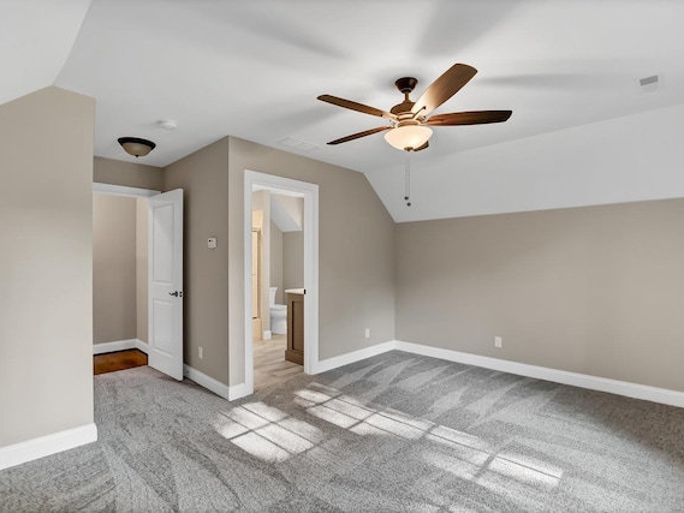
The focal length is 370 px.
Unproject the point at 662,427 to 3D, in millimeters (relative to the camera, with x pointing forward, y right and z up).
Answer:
(2922, 2563, -1364)

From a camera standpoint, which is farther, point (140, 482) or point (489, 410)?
point (489, 410)

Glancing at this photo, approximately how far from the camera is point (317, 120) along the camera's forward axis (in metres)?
3.16

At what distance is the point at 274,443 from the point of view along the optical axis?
268 centimetres

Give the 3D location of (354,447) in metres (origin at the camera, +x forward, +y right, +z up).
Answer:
(2.63, 0.09, -1.38)

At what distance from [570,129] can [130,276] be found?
19.6 feet

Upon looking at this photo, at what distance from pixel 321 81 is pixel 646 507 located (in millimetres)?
3166

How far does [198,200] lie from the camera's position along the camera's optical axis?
395cm

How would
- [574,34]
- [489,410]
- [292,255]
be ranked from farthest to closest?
[292,255] → [489,410] → [574,34]

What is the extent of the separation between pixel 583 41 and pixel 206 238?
3455 millimetres

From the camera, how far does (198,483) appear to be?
87.1 inches

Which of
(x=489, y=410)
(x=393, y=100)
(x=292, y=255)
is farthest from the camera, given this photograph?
(x=292, y=255)

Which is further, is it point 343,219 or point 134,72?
point 343,219

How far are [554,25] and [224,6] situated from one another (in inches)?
65.5

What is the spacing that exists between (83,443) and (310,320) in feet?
7.62

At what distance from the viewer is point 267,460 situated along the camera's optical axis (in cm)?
246

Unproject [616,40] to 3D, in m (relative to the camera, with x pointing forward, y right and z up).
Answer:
(2.02, 1.51, 1.19)

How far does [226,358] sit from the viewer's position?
3.55 m

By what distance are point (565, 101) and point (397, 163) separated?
208 cm

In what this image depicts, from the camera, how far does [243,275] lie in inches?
143

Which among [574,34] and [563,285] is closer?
[574,34]

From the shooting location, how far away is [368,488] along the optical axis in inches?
85.5

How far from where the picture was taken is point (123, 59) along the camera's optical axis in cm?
219
